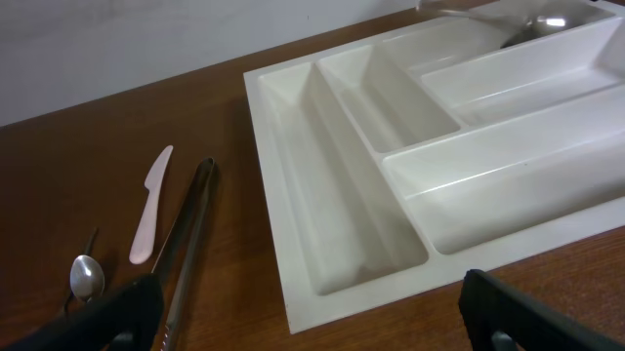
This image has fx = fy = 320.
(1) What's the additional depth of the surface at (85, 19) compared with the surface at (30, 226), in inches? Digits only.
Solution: 5.2
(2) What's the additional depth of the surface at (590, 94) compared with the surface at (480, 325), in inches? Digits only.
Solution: 7.1
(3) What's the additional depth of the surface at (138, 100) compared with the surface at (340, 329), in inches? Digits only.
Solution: 12.0
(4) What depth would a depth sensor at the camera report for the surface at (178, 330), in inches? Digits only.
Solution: 9.2
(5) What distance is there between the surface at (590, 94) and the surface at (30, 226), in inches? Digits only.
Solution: 22.2
